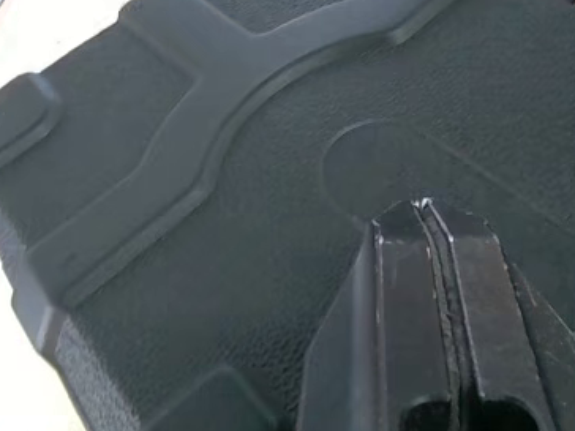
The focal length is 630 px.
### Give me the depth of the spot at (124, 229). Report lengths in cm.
About 12.5 cm.

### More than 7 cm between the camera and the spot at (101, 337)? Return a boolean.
true

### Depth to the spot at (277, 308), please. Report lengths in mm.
Close to 106 mm.

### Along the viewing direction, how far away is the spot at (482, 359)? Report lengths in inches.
Estimated at 2.4 in.

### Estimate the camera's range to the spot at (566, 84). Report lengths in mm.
The camera is 118 mm from the spot at (566, 84).

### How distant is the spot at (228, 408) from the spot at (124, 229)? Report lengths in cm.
That's roughly 4.5 cm.

